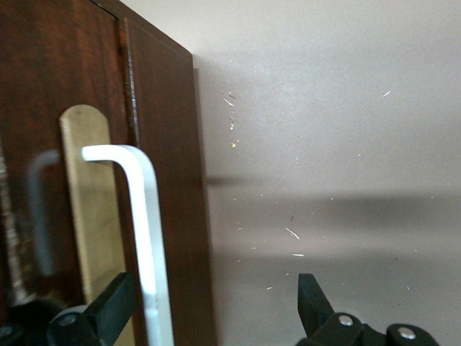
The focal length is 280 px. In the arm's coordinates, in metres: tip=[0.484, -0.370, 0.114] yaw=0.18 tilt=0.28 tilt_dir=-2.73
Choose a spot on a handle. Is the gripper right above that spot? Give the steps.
Handle: pixel (148, 238)
Going straight down, the gripper lands at: (255, 219)
Error right in the image ≈ -0.023 m
Error up in the image ≈ 0.037 m, after correcting for the viewing angle (in raw pixels, the point is below the landing spot)
Image right, in the arm's axes = (cos(yaw), sin(yaw)) = (cos(0.18), sin(0.18)) = (0.984, 0.179)
Image up, in the arm's axes = (-sin(yaw), cos(yaw)) = (-0.179, 0.984)
Move = error right * image right + error up * image up = -0.023 * (0.984, 0.179) + 0.037 * (-0.179, 0.984) = (-0.029, 0.032) m
Goal = tip + move = (0.484, -0.370) + (-0.029, 0.032) = (0.455, -0.338) m
Length of the move = sqrt((-0.029)^2 + 0.032^2) = 0.043 m
Lined up (within 0.02 m)? 0.043 >= 0.02, so no
